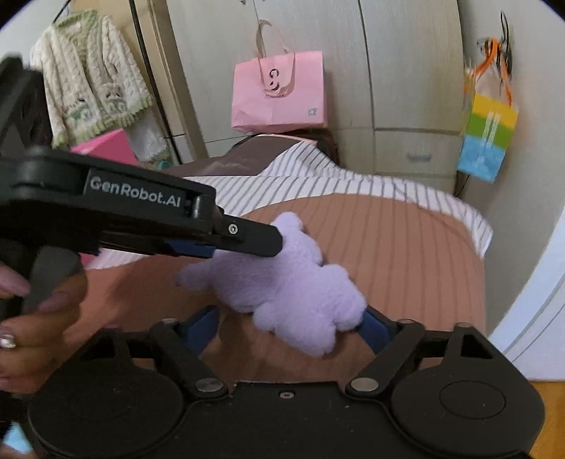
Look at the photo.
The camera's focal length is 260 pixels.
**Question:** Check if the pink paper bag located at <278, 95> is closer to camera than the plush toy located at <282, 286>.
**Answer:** no

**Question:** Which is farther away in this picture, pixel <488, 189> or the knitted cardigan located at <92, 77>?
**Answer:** the knitted cardigan located at <92, 77>

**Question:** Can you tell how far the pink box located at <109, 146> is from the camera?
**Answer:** 9.9 inches

